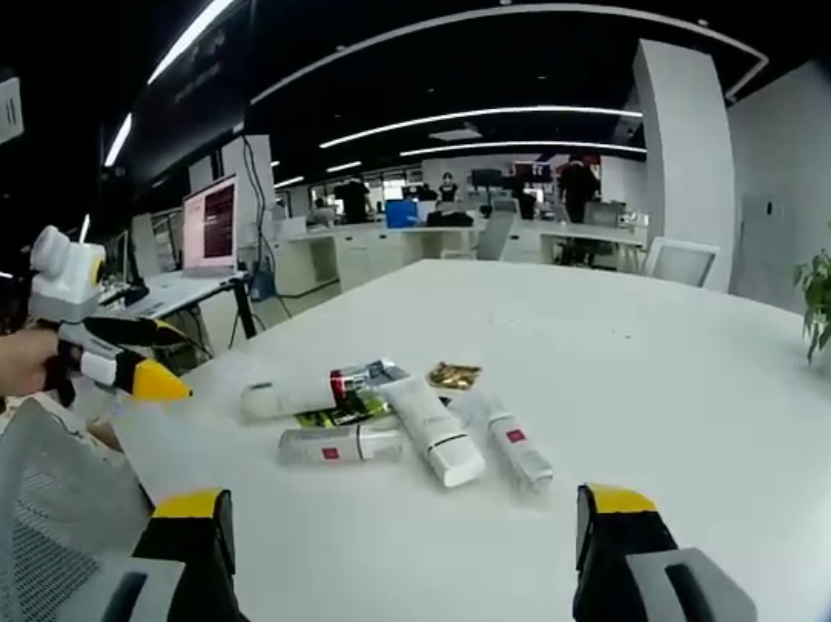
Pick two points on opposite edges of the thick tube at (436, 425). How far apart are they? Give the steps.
Actual size: about 4.8 cm
Opposite edges: (413, 442), (453, 414)
Size in pixels = sqrt((453 - 413)^2 + (442 - 414)^2) = 49 px
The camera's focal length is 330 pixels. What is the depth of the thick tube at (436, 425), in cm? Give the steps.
Depth = focal length * actual size / size in pixels = 330 * 4.8 / 49 = 32.3 cm
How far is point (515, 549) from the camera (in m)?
0.20
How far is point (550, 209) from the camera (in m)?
3.61
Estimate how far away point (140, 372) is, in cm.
18.9
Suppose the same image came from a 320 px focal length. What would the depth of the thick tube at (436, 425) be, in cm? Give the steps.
Depth = focal length * actual size / size in pixels = 320 * 4.8 / 49 = 31.3 cm
